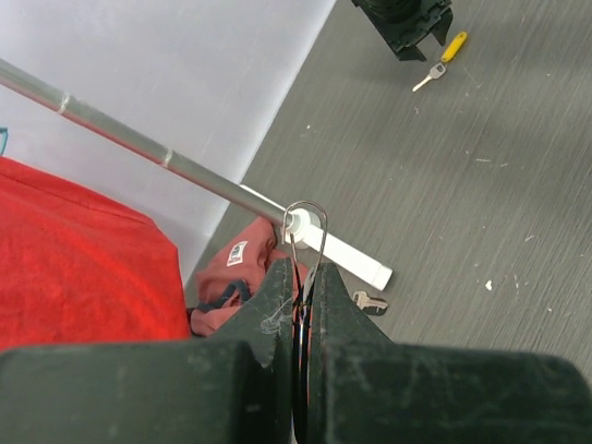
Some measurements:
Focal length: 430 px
The depth of pixel <552, 385> is 3.3 centimeters.
Looking through the camera, pixel <50, 244> is about 48.3 centimeters away.
Looking through the camera, pixel <121, 395> is about 3.3 centimeters away.
Out of pixel <591, 121> and pixel <326, 295>, the one further from the camera is pixel <591, 121>.
Between pixel <397, 391> and pixel <338, 110>, the one that comes first in depth is pixel <397, 391>.
